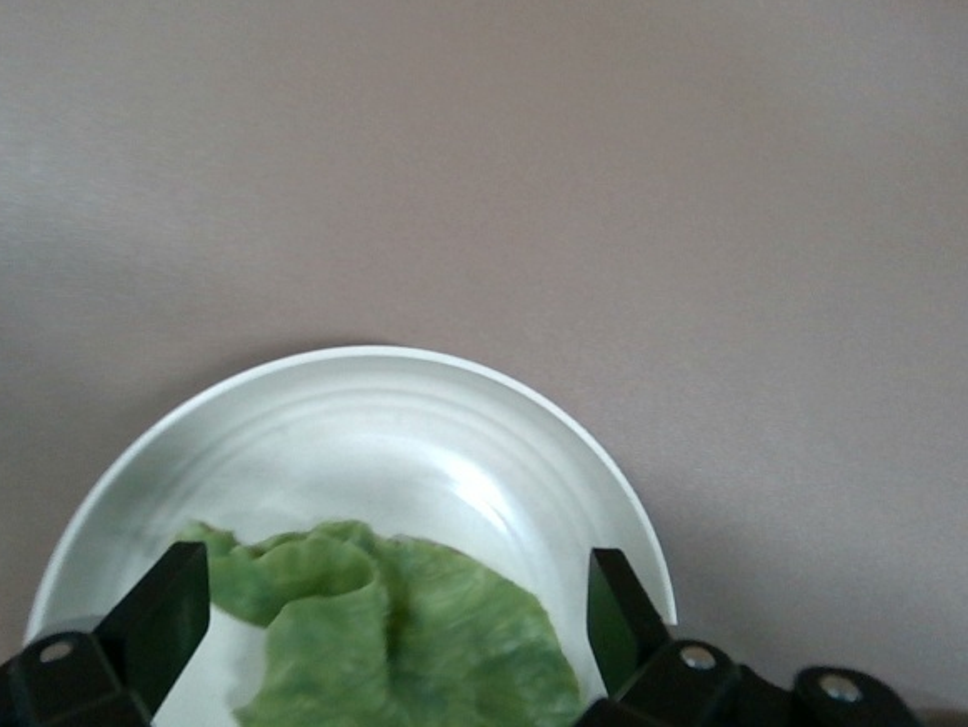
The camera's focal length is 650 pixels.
the pale plate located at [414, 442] above/below tool axis (wrist cam): 2 cm up.
forward distance from the gripper tips along the tool axis to the green lettuce: 4 cm.
fingertips to the pale plate along approach axis: 5 cm.
gripper centering move for the green lettuce: 0 cm left, then 3 cm down.
